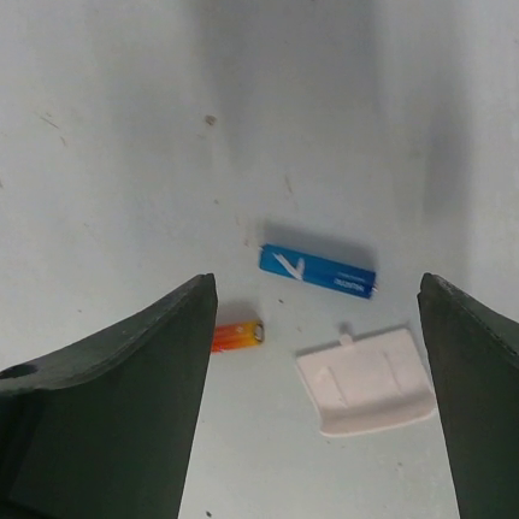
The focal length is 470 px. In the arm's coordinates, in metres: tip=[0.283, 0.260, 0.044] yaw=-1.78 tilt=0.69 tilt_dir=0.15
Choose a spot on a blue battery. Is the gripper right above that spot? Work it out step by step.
Blue battery: at (282, 260)
Where the gripper would land: (333, 266)
Offset right in the image ≈ -0.018 m
Offset up in the image ≈ 0.002 m
Image right, in the arm's axes = (cos(yaw), sin(yaw)) = (cos(-1.78), sin(-1.78)) = (-0.208, -0.978)
Image up, in the arm's axes = (-sin(yaw), cos(yaw)) = (0.978, -0.208)
Move = offset right × image right + offset up × image up = -0.018 × (-0.208, -0.978) + 0.002 × (0.978, -0.208) = (0.006, 0.017) m
Goal = tip + move = (0.283, 0.260) + (0.006, 0.017) = (0.289, 0.277) m
Length of the move = √(0.006² + 0.017²) = 0.018 m
Lined up (within 0.02 m)? 0.018 < 0.02, so yes
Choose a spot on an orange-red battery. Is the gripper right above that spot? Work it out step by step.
Orange-red battery: at (241, 335)
Where the gripper would land: (333, 266)
Offset right in the image ≈ -0.037 m
Offset up in the image ≈ -0.030 m
Image right, in the arm's axes = (cos(yaw), sin(yaw)) = (cos(-1.78), sin(-1.78)) = (-0.208, -0.978)
Image up, in the arm's axes = (-sin(yaw), cos(yaw)) = (0.978, -0.208)
Move = offset right × image right + offset up × image up = -0.037 × (-0.208, -0.978) + (-0.030) × (0.978, -0.208) = (-0.022, 0.042) m
Goal = tip + move = (0.283, 0.260) + (-0.022, 0.042) = (0.261, 0.302) m
Length of the move = √((-0.022)² + 0.042²) = 0.047 m
Lined up (within 0.02 m)? 0.047 ≥ 0.02, so no
